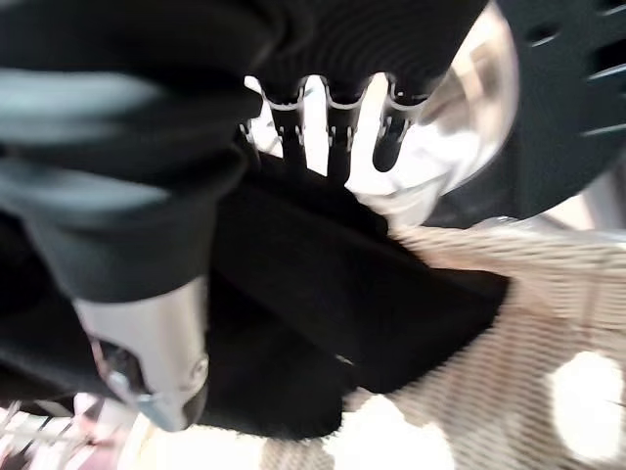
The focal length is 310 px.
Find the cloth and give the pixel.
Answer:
[323, 295]

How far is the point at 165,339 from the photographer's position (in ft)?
0.248

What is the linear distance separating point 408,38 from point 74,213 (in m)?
0.072

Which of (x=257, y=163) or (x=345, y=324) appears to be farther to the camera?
(x=345, y=324)

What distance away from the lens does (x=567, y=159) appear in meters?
0.249

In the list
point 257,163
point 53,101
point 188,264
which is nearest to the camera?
point 53,101

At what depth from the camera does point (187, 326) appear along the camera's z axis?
0.257 ft

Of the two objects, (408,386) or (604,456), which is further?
(408,386)

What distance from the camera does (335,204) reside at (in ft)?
0.535

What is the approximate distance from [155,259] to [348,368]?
17.3 centimetres

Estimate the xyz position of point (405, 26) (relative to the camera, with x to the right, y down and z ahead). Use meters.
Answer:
(0.022, -0.045, 0.062)

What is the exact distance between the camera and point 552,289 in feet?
0.619

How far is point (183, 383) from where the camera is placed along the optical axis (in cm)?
8.7

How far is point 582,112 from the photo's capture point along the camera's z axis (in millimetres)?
214

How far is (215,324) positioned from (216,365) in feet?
0.081

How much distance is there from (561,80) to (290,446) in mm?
339

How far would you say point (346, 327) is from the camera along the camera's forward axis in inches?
7.09

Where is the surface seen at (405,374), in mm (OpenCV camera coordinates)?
(69, 81, 200)
